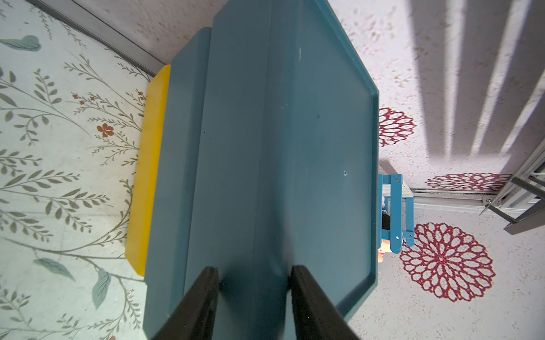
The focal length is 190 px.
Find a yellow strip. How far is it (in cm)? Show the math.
Pixel: (147, 176)
Opposite edges: (134, 269), (159, 72)
Size in the image = sqrt((159 - 134)^2 + (269 - 72)^2) = 199 px
Real size ≈ 18.6 cm
Distance = focal length * real size / size in the image = 190 * 18.6 / 199 = 17.8 cm
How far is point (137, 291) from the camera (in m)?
0.232
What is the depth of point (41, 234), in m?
0.179
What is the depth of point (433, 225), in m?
0.670
